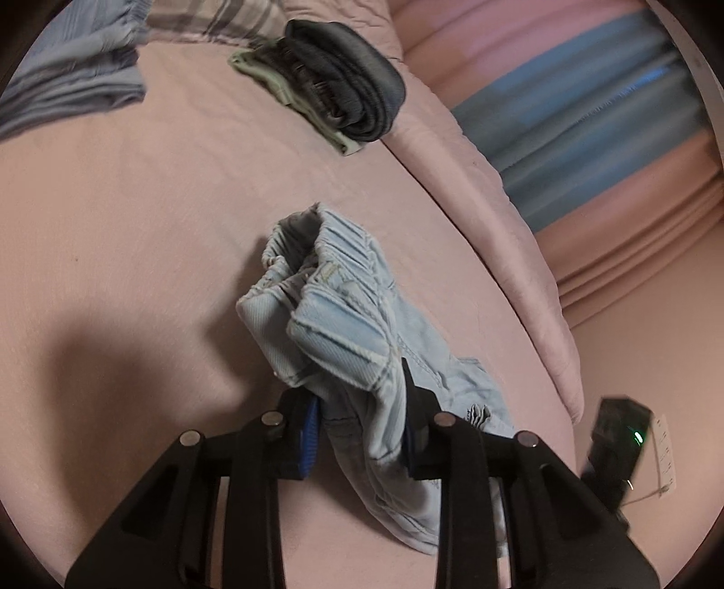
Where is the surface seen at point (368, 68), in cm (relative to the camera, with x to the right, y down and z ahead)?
(0.9, -31.3, 28.5)

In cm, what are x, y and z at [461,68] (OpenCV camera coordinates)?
(44.7, -102.3, 86.7)

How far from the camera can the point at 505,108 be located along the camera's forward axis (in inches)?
36.37

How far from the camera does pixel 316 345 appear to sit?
8.1cm

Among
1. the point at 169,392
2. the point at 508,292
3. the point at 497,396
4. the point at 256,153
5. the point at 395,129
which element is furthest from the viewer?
the point at 508,292

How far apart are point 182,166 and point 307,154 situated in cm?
15.6

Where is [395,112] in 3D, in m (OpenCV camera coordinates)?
(0.049, -0.276, 0.347)

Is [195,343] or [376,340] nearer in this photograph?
[376,340]

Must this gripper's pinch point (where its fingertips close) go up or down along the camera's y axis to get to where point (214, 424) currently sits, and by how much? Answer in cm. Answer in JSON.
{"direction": "down", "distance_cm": 2.6}

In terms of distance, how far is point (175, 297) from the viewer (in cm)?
12.1

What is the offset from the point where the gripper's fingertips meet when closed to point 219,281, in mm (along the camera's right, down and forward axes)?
(-82, -44, 15)

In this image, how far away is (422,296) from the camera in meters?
0.311

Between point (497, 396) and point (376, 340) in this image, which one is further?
point (497, 396)

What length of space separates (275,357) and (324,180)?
23.2cm

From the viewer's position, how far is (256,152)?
21.6cm

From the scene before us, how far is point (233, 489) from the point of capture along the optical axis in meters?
0.048

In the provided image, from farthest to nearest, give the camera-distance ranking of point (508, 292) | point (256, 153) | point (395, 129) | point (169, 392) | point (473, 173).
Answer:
1. point (473, 173)
2. point (508, 292)
3. point (395, 129)
4. point (256, 153)
5. point (169, 392)

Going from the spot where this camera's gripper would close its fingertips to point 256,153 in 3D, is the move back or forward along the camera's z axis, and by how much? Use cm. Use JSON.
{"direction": "forward", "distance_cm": 8.4}

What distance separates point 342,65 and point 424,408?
37.3 cm

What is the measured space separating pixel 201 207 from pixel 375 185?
0.261 metres

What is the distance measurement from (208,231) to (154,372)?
0.305 ft

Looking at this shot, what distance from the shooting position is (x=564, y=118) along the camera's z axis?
832 millimetres

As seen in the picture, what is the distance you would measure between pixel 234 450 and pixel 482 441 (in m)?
0.071

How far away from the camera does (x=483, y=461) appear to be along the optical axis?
2.22 inches

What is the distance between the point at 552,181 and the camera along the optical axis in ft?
3.379

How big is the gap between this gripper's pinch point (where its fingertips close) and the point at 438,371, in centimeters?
13.0

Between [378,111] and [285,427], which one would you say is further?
[378,111]
